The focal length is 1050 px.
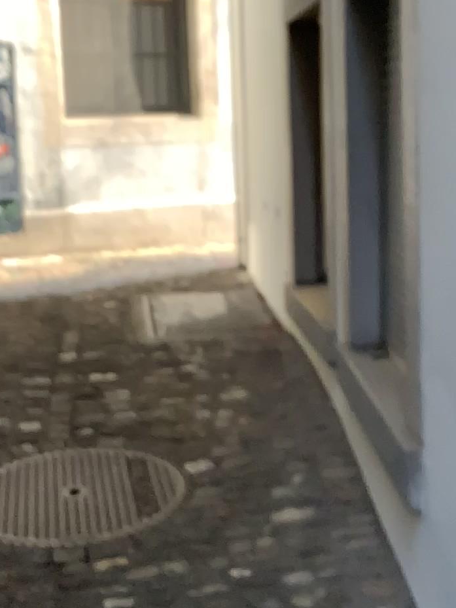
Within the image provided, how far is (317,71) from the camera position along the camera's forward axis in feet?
13.1

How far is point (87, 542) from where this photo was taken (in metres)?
2.92

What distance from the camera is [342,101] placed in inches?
134

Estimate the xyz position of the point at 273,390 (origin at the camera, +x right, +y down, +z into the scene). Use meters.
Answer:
(0.18, 0.34, 4.11)

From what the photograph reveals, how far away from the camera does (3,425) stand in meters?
3.85

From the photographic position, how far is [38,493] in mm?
3257

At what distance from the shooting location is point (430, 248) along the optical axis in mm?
2123

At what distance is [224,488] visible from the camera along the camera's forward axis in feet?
10.6

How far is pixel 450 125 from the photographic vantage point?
1.91 meters

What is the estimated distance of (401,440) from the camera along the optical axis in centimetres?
247
